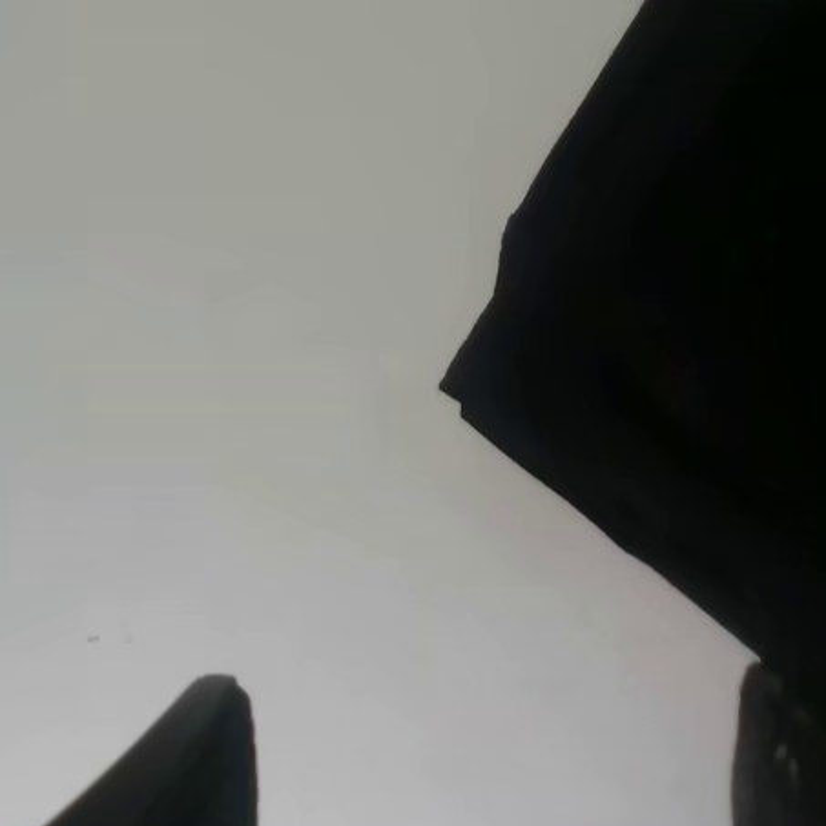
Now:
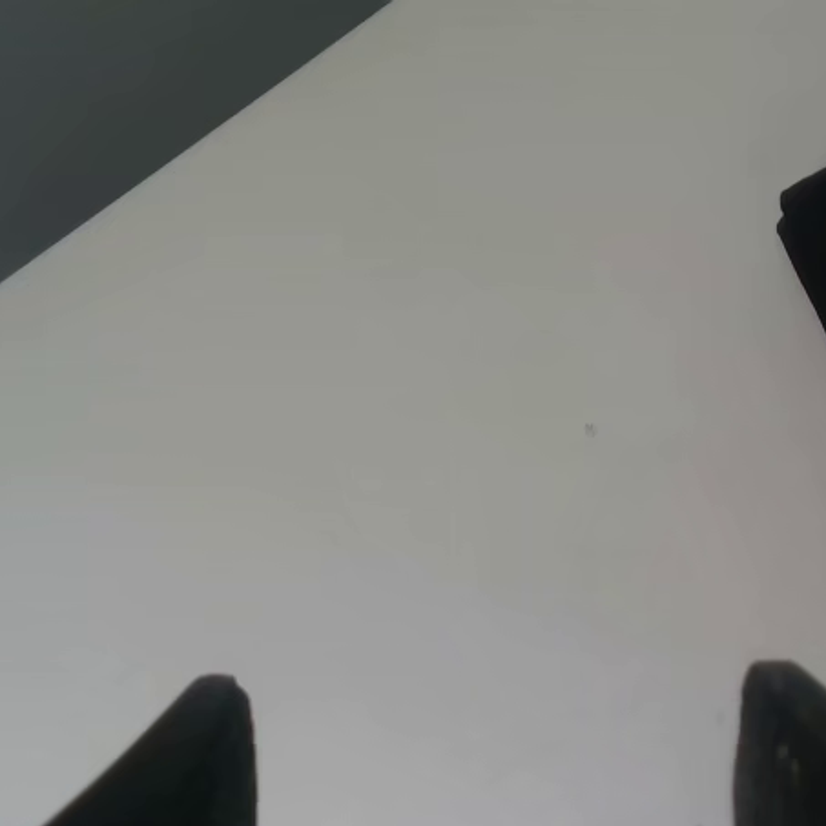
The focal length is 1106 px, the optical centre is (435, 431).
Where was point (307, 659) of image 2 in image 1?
[213, 584]
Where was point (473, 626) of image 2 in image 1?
[438, 535]
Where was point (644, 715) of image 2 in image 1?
[680, 654]
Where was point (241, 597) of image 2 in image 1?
[119, 502]
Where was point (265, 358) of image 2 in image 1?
[124, 158]
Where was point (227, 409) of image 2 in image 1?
[77, 236]
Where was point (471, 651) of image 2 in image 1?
[436, 571]
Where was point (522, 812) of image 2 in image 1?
[513, 784]
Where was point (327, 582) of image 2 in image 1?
[234, 479]
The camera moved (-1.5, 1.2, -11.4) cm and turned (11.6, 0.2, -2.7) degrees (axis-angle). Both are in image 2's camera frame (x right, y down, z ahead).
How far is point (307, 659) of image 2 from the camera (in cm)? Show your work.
Same point in image 1: (213, 584)
Lens distortion: small
With the camera's turn undone = (213, 584) rotated by (-11.6, -0.2, 2.7) degrees = (185, 811)
Shift in y = 811 - 659 = 152 px
Pixels from centre = 811 - 431 = 380 px
Depth = (focal length * move down - pixels from centre * move ahead) / shift = (1106 * 1.2 - 380 * (-11.4)) / 152 = (1327.2 - (-4332)) / 152 = 5659.2 / 152 = 37.2 cm
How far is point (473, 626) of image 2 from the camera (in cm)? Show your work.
Same point in image 1: (438, 535)
Lens distortion: small
With the camera's turn undone = (438, 535) rotated by (-11.6, -0.2, 2.7) degrees = (424, 768)
Shift in y = 768 - 626 = 142 px
Pixels from centre = 768 - 431 = 337 px
Depth = (focal length * move down - pixels from centre * move ahead) / shift = (1106 * 1.2 - 337 * (-11.4)) / 142 = (1327.2 - (-3841.8)) / 142 = 5169 / 142 = 36.4 cm
